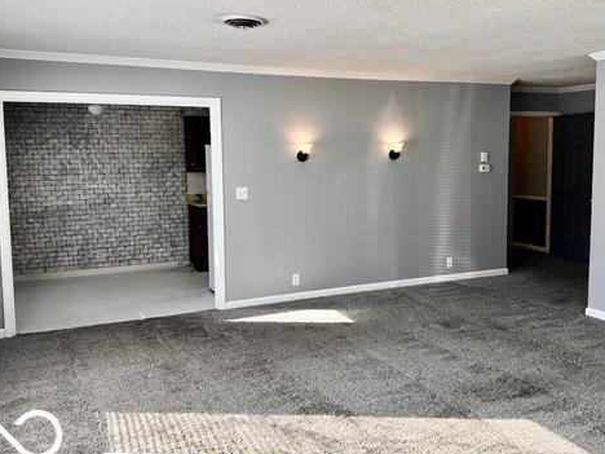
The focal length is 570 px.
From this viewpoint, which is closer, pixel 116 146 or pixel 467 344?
pixel 467 344

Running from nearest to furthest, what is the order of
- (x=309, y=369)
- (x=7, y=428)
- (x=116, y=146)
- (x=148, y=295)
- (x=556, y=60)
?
(x=7, y=428)
(x=309, y=369)
(x=556, y=60)
(x=148, y=295)
(x=116, y=146)

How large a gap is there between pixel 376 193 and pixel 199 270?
2721 mm

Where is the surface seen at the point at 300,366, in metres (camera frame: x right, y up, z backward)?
(-0.01, -1.01, -4.13)

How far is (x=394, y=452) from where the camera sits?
116 inches

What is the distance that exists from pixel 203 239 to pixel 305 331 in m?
2.93

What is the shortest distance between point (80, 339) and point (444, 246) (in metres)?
4.11

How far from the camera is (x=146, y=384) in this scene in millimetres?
3861

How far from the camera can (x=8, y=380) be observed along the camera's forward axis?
3936 mm

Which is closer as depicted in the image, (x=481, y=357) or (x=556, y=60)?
(x=481, y=357)

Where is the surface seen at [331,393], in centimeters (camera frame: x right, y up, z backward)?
(19, -107, -368)

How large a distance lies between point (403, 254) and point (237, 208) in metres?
2.08

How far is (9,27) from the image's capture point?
381 cm

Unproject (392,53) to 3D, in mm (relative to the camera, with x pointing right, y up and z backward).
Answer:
(775, 1494, -4848)

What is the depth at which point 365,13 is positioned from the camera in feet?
11.4

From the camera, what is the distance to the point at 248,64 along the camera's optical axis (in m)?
5.38

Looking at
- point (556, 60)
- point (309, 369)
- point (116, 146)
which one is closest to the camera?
point (309, 369)

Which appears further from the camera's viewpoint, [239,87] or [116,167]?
[116,167]

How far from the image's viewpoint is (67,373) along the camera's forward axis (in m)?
4.07

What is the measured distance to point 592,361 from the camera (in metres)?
4.18

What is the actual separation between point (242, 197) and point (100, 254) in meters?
2.95

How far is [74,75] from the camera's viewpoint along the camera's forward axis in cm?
491

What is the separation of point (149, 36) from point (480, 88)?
4.18 metres
